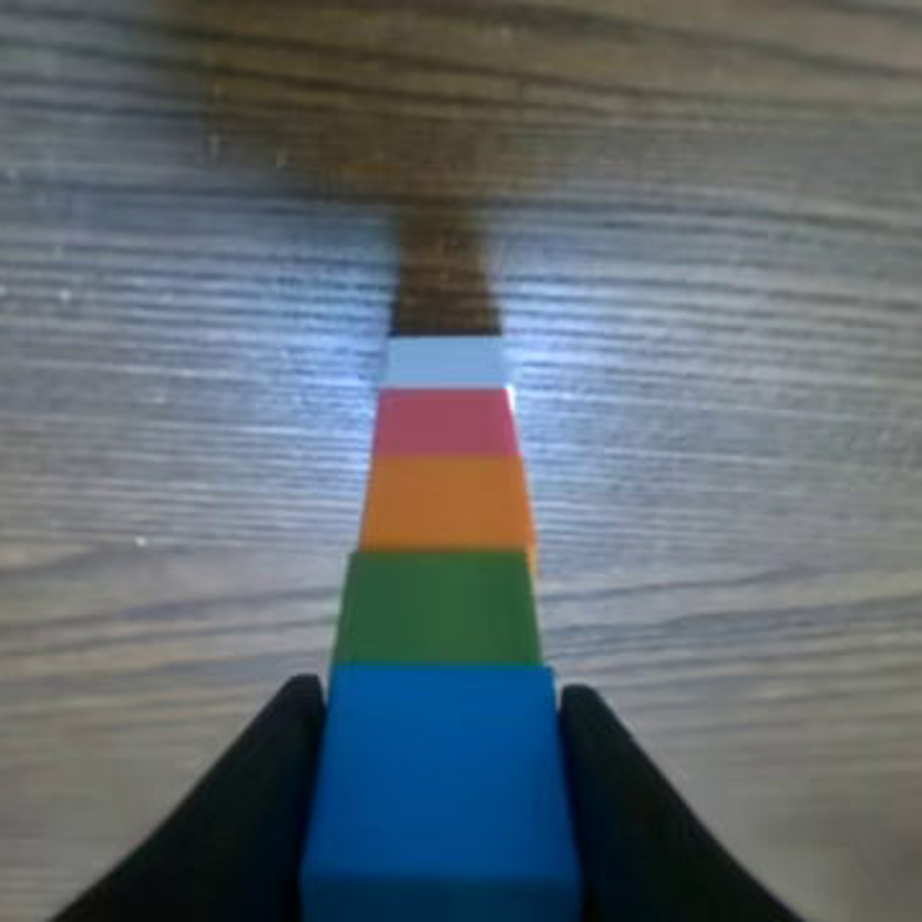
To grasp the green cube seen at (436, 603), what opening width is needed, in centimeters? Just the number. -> 2.3
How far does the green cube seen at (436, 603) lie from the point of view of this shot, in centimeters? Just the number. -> 10.1
